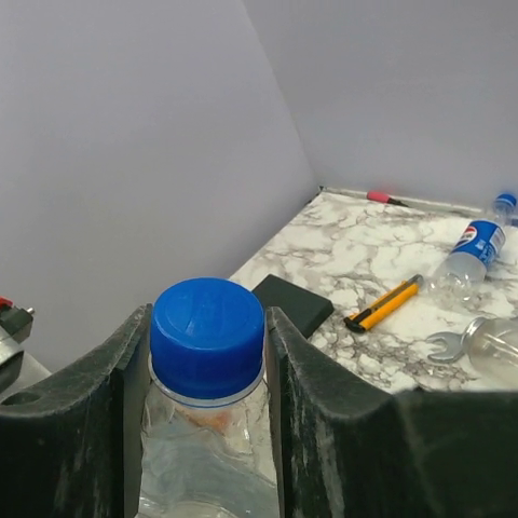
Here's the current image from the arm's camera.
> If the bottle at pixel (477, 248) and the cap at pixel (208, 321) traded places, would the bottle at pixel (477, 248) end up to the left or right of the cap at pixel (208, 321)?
left
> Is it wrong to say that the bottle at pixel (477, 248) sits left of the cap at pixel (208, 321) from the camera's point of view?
yes
